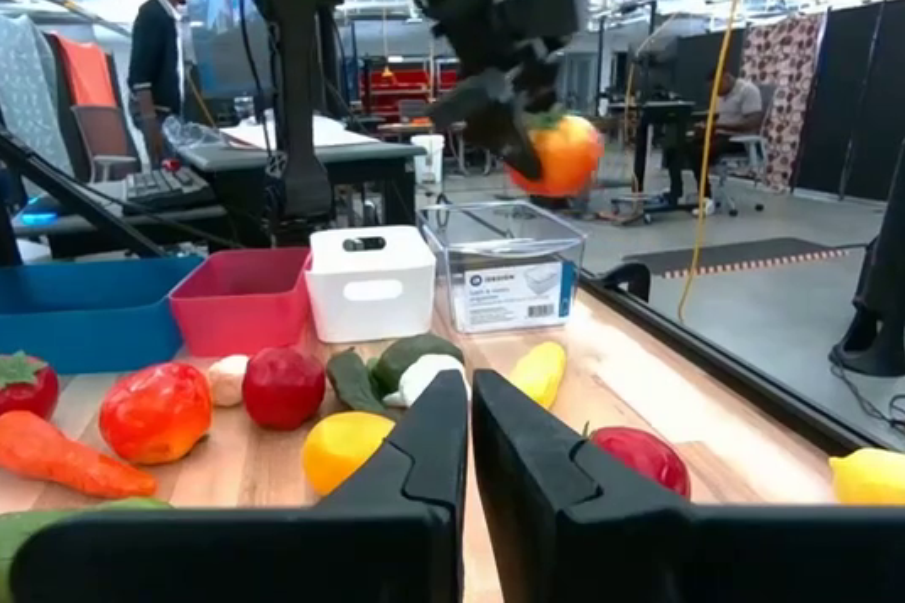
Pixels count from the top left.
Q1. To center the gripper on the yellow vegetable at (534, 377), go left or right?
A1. In the photo, the yellow vegetable at (534, 377) is found to the right of the gripper.

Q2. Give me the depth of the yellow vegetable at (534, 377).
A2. From the viewpoint of this photo, the yellow vegetable at (534, 377) is 430 mm away.

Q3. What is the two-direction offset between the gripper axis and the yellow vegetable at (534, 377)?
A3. In the gripper's frame, pointing the fingers straight at the yellow vegetable at (534, 377) calls for a shift of 82 mm right and 151 mm down.

